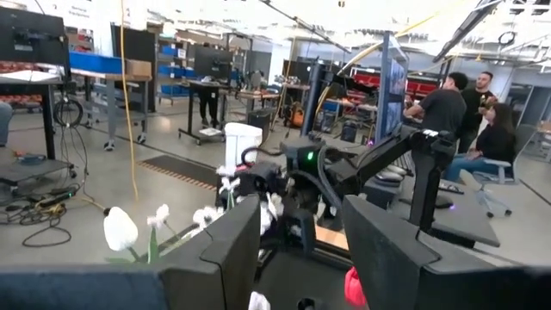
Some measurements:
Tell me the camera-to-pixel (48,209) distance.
About 2.29 m.
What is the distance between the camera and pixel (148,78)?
About 4.10 m.
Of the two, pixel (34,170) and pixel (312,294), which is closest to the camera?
Pixel (312,294).
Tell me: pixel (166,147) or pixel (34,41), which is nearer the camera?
Pixel (34,41).
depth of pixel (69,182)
About 2.78 m.
